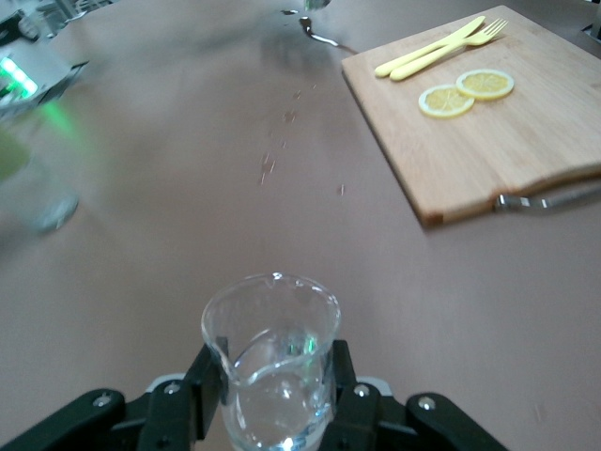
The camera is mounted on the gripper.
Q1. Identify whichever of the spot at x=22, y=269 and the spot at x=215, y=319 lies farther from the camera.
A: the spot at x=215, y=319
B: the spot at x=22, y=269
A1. B

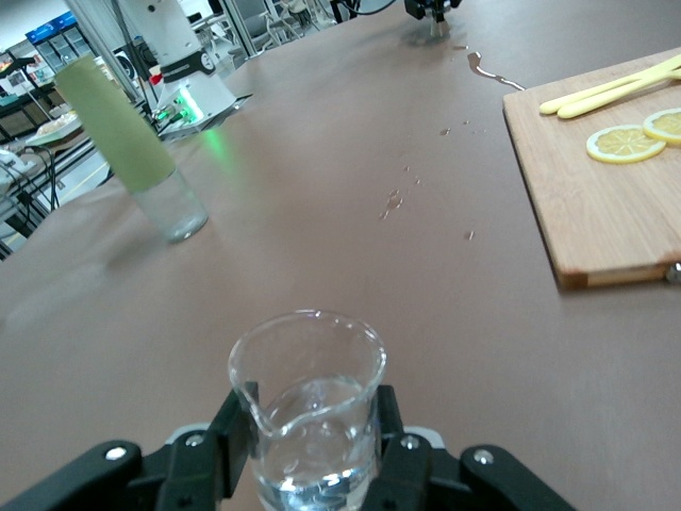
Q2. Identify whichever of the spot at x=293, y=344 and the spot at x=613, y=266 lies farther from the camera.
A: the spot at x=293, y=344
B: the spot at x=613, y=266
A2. B

